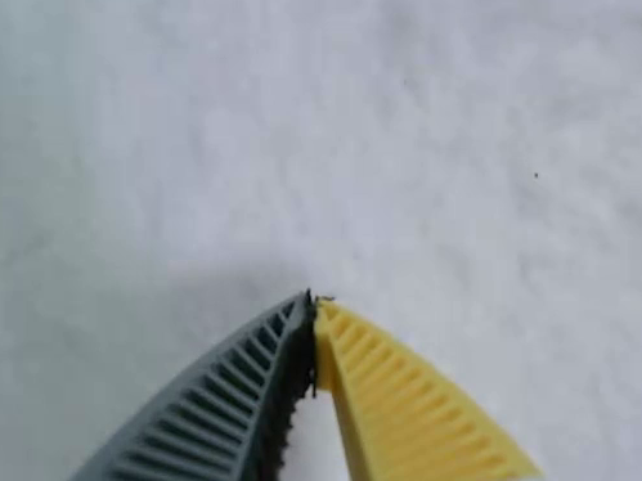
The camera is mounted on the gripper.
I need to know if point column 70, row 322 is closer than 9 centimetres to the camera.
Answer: No.
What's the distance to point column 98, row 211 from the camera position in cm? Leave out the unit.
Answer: 13.8
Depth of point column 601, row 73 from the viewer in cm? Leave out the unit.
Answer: 13.2
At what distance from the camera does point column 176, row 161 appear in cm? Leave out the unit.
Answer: 13.8
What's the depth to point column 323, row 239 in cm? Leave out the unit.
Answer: 13.5
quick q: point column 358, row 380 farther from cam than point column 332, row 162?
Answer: No.
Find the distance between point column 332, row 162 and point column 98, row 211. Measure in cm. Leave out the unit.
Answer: 5.6
